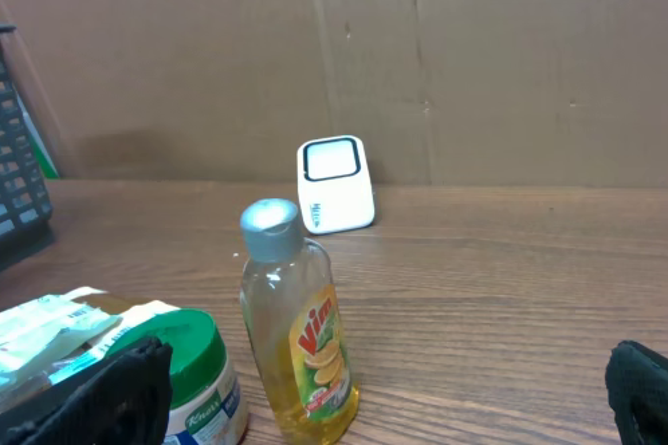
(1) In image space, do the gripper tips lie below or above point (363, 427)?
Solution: above
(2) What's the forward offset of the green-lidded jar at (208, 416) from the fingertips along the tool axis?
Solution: 110mm
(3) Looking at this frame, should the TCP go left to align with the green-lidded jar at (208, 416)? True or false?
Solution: true
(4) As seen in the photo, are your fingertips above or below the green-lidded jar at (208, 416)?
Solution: above
